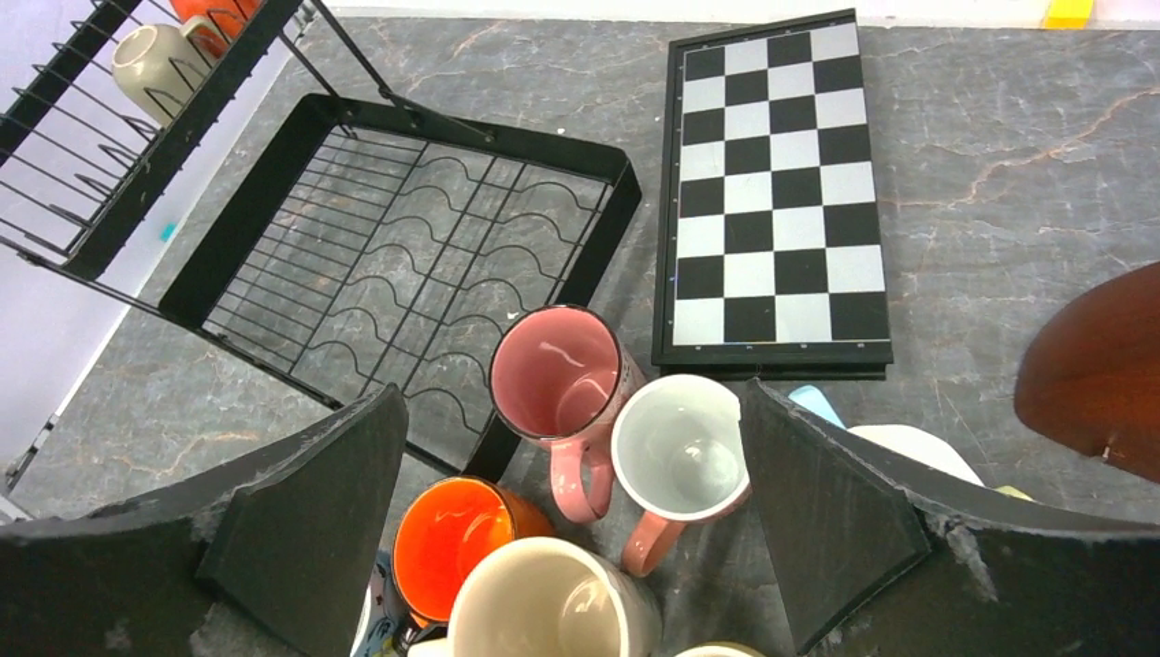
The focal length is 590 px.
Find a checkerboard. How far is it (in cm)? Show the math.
Pixel: (770, 290)
Endpoints: (665, 186), (874, 195)
Size in pixels = √((874 - 665)² + (195 - 186)²) = 209 px
Real size ≈ 15.5 cm
Depth = focal length × real size / size in pixels = 590 × 15.5 / 209 = 43.8 cm
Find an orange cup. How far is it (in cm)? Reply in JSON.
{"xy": [469, 516], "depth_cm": 41.0}
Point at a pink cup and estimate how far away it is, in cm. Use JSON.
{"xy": [565, 372], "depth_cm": 42.3}
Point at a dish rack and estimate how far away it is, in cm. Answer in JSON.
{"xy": [416, 222], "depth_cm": 57.8}
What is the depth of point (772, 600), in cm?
37.7
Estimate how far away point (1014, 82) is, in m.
0.464
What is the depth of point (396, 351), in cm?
53.7
